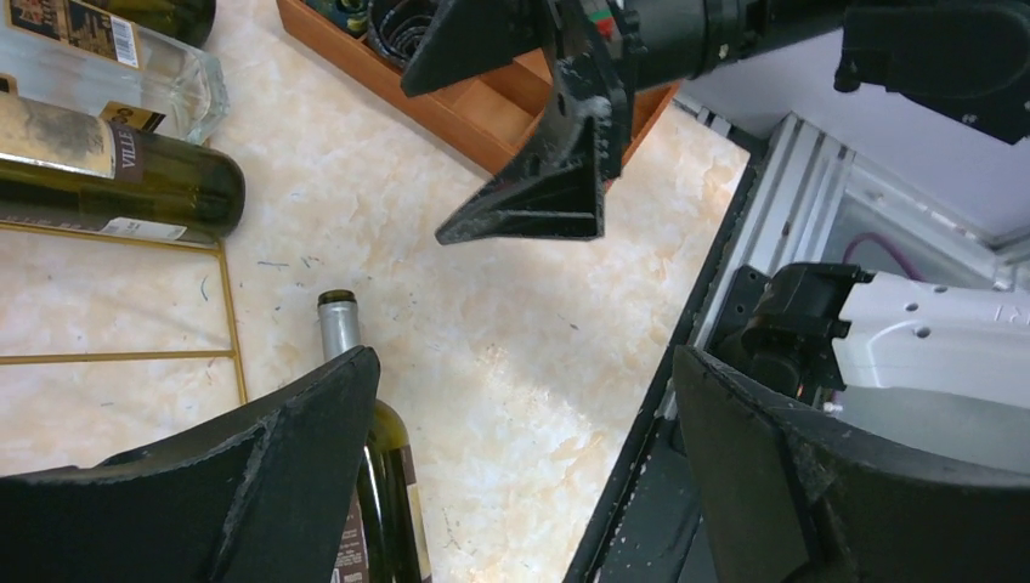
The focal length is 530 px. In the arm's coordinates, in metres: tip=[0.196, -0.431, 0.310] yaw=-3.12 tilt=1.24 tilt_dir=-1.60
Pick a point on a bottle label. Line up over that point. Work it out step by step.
Bottle label: at (58, 24)
Where the gripper would land: (463, 445)
Offset right in the picture ≈ -0.280 m
Offset up in the picture ≈ 0.245 m
Picture right, in the arm's axes = (cos(yaw), sin(yaw)) = (cos(-3.12), sin(-3.12)) = (-1.000, -0.022)
Picture up, in the arm's axes = (-sin(yaw), cos(yaw)) = (0.022, -1.000)
Move = offset right × picture right + offset up × picture up = -0.280 × (-1.000, -0.022) + 0.245 × (0.022, -1.000) = (0.285, -0.239) m
Goal = tip + move = (0.196, -0.431) + (0.285, -0.239) = (0.481, -0.670) m
Length of the move = √(0.285² + (-0.239)²) = 0.372 m
Lined up already (within 0.02 m)? 0.372 ≥ 0.02, so no
